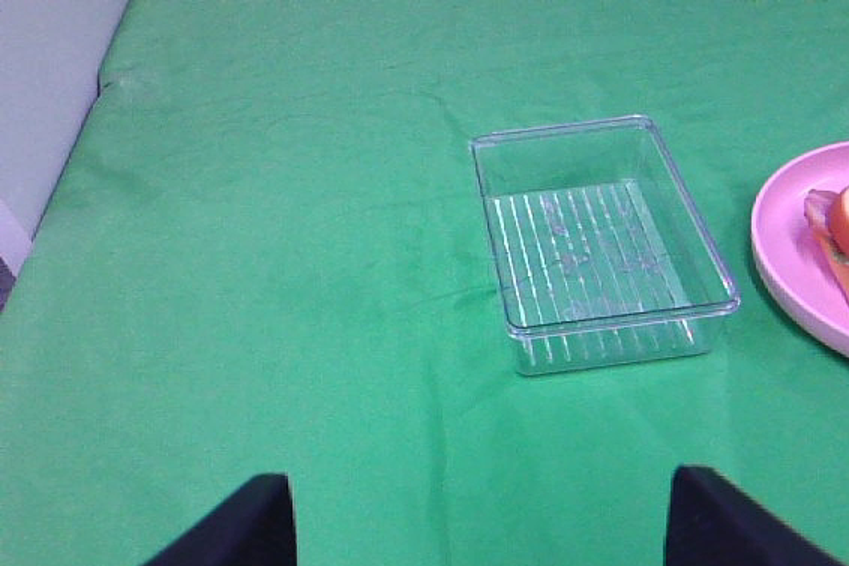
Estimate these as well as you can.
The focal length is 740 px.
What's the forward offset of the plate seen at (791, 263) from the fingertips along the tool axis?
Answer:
Approximately 37.0 cm.
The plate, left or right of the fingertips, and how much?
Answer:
About 21.3 cm to the right.
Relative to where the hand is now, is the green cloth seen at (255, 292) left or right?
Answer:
Confirmed: left.
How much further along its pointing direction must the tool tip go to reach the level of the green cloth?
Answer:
It's 38.1 cm.
